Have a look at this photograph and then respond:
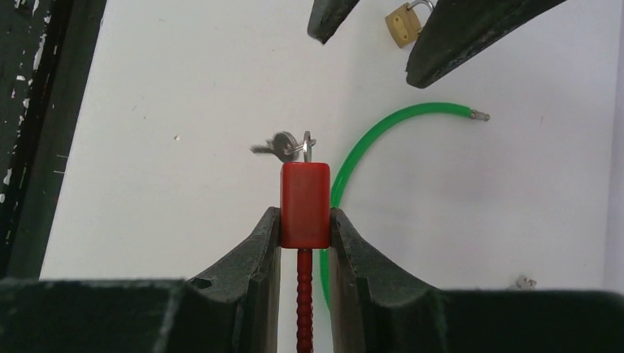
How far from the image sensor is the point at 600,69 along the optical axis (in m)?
0.546

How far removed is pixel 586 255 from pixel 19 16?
703mm

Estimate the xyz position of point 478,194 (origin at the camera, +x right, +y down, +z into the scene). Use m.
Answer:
(0.202, 0.022, 0.423)

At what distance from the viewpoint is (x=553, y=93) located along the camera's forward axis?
495 mm

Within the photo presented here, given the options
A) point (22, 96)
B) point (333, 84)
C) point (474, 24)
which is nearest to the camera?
point (474, 24)

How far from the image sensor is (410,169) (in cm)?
38.1

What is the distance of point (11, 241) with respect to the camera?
0.238m

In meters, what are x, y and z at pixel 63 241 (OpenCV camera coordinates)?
(-0.178, 0.046, 0.249)

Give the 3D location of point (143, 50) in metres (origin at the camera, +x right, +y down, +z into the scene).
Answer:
(-0.133, -0.100, 0.275)

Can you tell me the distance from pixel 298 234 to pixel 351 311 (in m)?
0.043

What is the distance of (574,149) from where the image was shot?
0.511 m

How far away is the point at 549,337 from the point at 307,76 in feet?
1.061

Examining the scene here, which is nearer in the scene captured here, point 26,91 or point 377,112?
point 26,91

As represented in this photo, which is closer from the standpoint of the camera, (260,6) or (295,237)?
(295,237)

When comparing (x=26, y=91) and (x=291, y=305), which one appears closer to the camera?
(x=26, y=91)

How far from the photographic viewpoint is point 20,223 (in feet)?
0.792

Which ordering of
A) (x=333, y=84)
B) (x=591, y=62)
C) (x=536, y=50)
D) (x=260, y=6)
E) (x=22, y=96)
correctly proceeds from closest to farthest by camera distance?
(x=22, y=96) < (x=260, y=6) < (x=333, y=84) < (x=536, y=50) < (x=591, y=62)

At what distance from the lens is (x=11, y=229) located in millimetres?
238

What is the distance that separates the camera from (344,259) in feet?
0.311

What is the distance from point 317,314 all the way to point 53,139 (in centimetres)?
26.0

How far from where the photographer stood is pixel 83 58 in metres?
0.260

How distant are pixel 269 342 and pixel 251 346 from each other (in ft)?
0.113

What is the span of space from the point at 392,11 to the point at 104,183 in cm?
32.7
